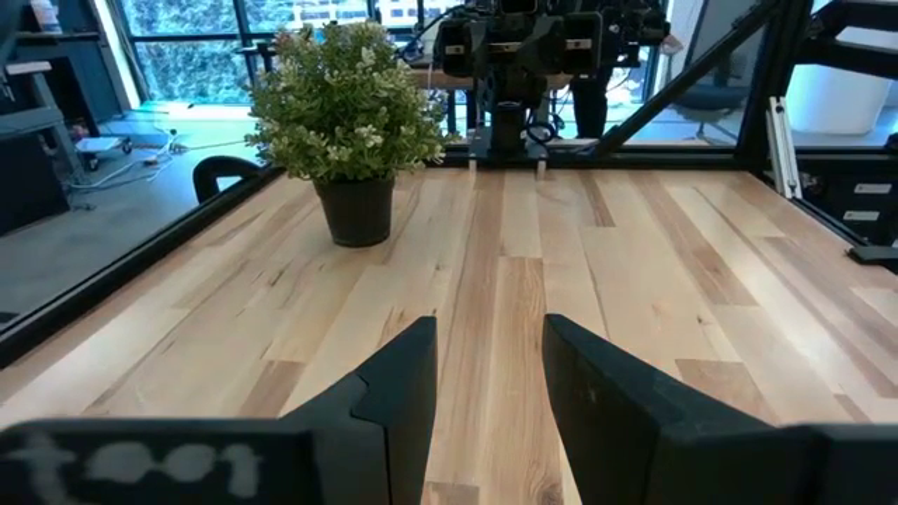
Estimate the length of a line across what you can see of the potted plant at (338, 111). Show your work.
Real size ≈ 15.8 cm
Endpoints: (276, 38), (395, 177)
Size in the image = √((395 − 276)² + (177 − 38)²) = 183 px
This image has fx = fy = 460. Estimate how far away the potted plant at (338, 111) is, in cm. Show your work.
Distance = focal length × real size / size in the image = 460 × 15.8 / 183 = 39.7 cm
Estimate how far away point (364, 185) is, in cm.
44.8
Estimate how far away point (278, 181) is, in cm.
69.5
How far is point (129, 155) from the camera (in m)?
3.712
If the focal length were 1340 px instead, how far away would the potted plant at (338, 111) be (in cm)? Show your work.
Distance = focal length × real size / size in the image = 1340 × 15.8 / 183 = 115.7 cm
